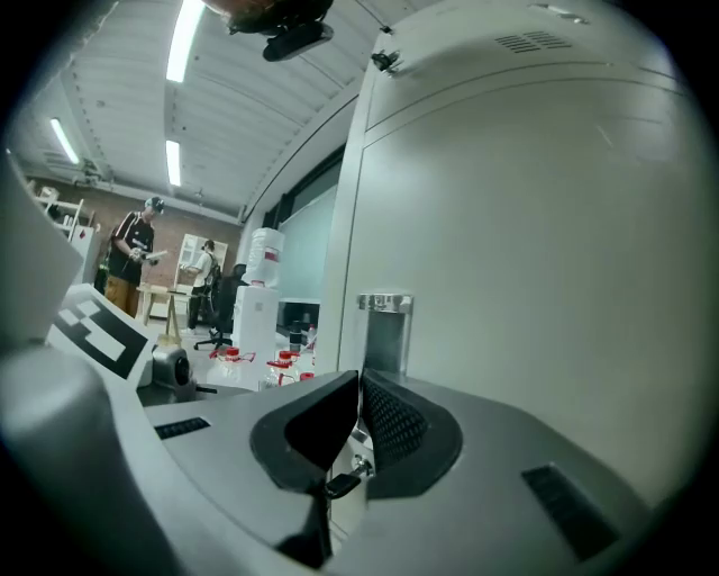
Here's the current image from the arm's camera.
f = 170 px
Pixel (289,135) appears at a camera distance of 1.71 meters.
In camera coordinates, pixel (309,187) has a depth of 2.26 meters.
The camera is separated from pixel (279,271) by 1.34 meters.
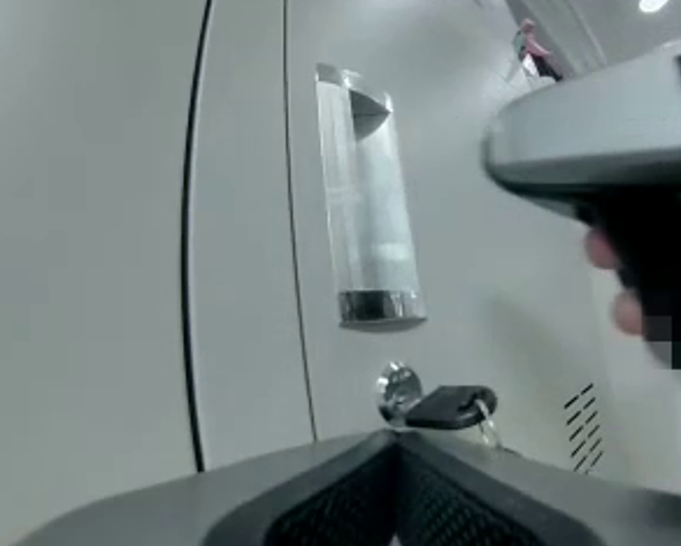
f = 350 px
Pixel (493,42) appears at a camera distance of 0.28 meters.
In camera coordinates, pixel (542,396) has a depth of 0.17 meters.
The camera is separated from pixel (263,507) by 0.07 meters.
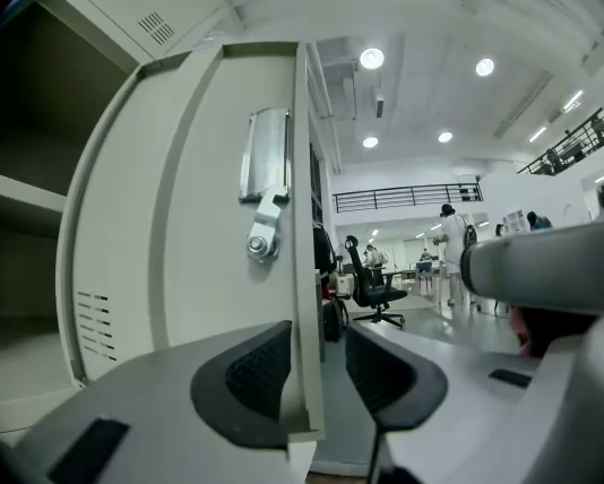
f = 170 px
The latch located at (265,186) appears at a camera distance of 0.12 meters.
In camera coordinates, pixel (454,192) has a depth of 4.64 meters.
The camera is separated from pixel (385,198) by 5.53 meters.
